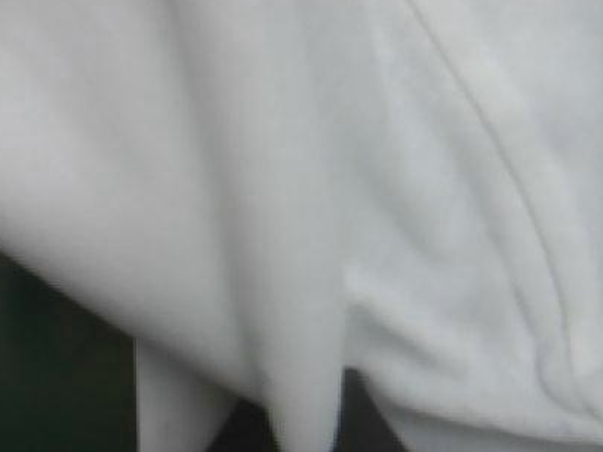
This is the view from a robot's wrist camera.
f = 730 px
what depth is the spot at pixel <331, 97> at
4.2 in

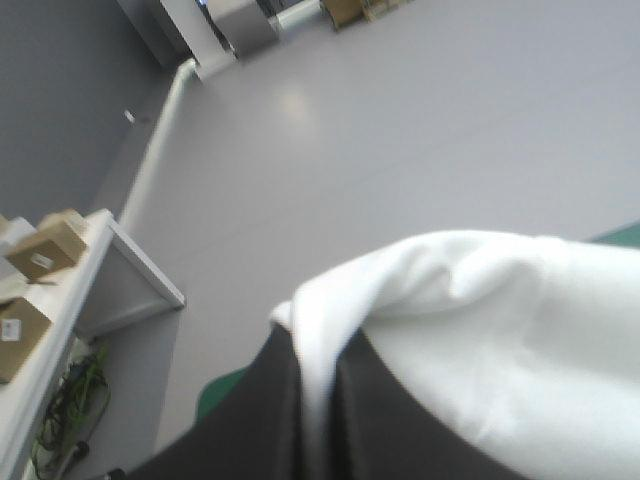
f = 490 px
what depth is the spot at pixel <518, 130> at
90.5 in

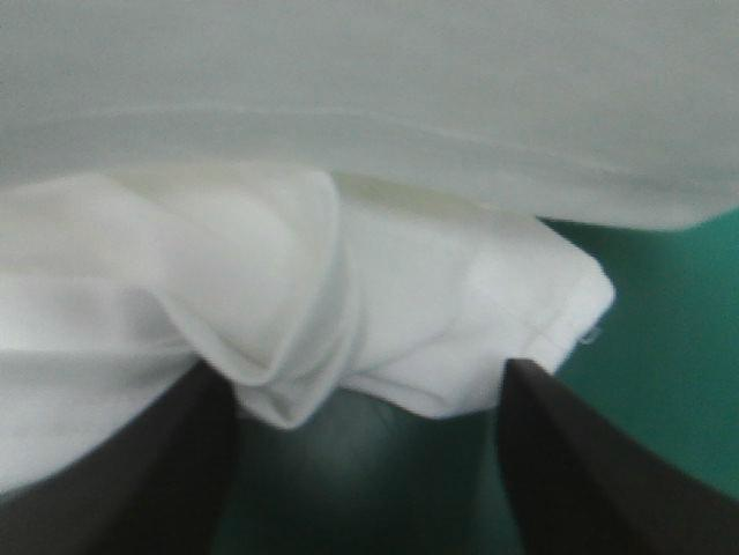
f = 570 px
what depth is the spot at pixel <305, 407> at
4.6 in

